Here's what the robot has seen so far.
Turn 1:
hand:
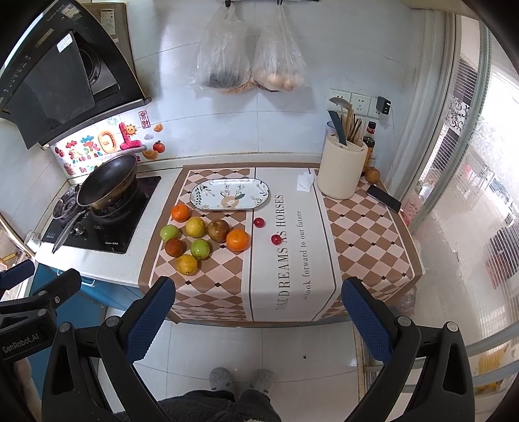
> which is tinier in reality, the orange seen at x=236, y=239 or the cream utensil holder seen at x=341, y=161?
The orange
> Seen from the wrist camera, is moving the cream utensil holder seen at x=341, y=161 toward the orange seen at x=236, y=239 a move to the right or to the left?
Left
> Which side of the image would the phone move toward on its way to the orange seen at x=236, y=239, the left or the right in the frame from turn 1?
Left
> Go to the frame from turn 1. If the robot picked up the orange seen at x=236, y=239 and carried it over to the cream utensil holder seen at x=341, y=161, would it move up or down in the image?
Up
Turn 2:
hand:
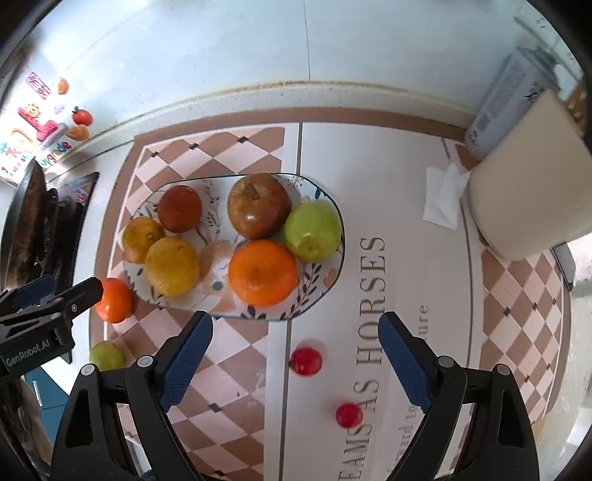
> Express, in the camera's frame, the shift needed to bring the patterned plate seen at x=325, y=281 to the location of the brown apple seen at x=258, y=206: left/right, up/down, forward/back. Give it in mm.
Left: 61 millimeters, then up: 68 millimeters, then back: 17 millimeters
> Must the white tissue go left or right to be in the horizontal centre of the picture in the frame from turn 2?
Left
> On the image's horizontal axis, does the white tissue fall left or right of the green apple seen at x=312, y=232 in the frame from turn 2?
Right
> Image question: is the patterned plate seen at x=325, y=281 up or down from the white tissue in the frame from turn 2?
Down
